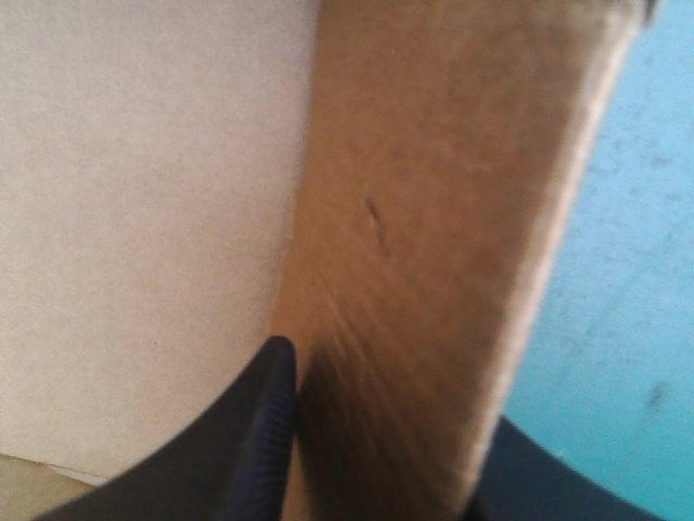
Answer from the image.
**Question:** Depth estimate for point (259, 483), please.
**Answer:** 0.079 m

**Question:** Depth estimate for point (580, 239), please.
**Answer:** 0.164 m

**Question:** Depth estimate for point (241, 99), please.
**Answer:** 0.158 m

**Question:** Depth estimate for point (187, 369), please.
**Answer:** 0.177 m

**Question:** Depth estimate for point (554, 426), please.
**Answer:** 0.177 m

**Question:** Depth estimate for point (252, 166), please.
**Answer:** 0.162 m

